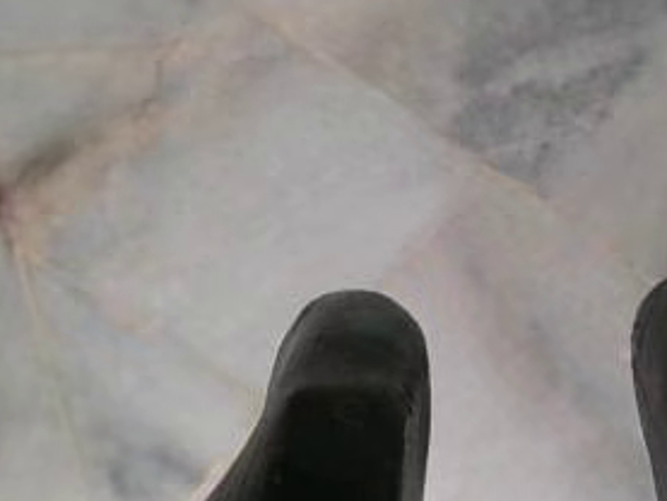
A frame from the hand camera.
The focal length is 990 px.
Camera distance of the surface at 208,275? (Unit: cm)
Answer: 68.7 centimeters or so.
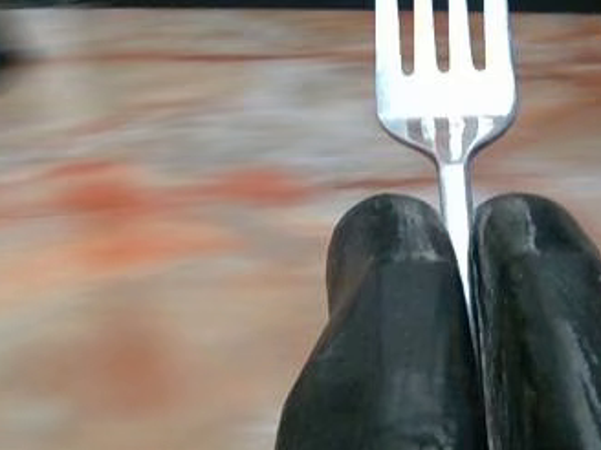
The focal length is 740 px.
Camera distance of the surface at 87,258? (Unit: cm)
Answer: 38.8 centimeters or so.
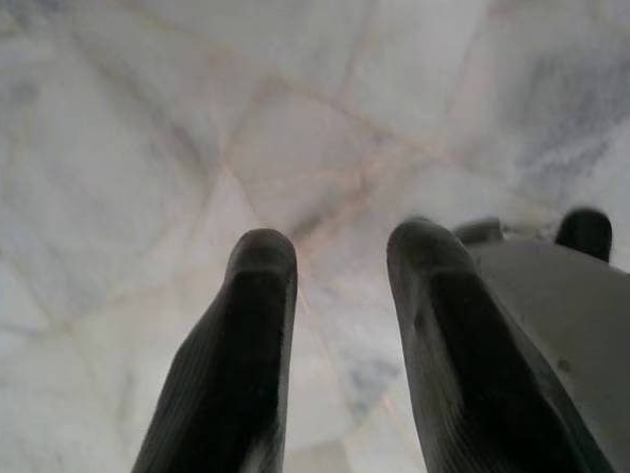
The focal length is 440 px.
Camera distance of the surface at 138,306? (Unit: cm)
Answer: 65.4 centimeters or so.
